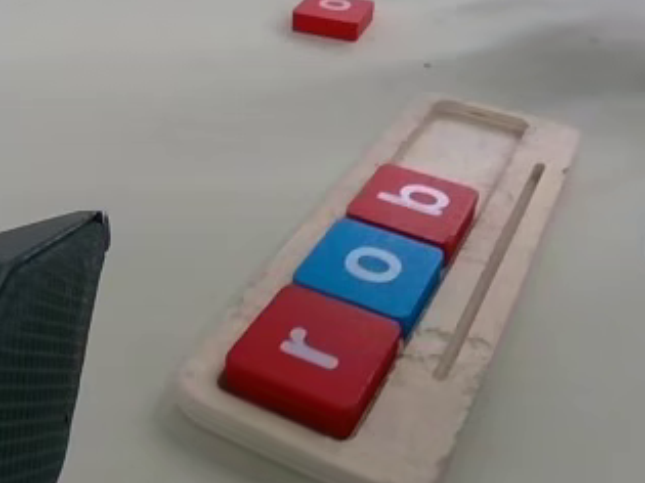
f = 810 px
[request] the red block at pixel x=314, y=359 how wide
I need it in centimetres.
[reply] 2.9 centimetres.
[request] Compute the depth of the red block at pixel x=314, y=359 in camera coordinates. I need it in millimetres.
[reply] 159 millimetres.
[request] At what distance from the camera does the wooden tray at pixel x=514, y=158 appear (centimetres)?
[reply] 24.9 centimetres.
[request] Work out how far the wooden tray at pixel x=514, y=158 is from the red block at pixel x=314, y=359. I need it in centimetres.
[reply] 11.7 centimetres.
